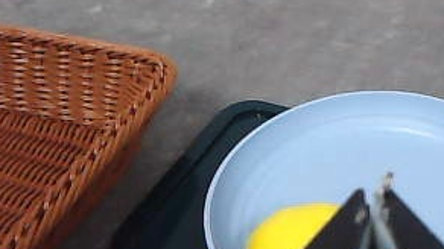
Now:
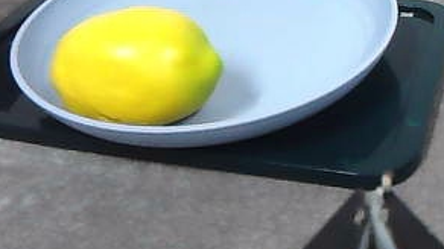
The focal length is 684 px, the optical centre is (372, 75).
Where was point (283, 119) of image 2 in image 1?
out of view
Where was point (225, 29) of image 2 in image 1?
hidden
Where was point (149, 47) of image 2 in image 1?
out of view
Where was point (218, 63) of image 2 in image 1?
out of view
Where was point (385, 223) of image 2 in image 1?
on the gripper
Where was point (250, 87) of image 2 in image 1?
out of view
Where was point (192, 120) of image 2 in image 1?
out of view
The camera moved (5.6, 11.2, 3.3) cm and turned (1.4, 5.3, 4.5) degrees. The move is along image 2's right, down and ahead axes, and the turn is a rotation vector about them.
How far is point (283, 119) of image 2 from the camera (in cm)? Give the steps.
In image 1: out of view, so can't triangulate
Estimated depth ≈ 30.1 cm
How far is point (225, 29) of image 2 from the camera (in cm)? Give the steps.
In image 1: hidden, so can't triangulate
Estimated depth ≈ 40.2 cm
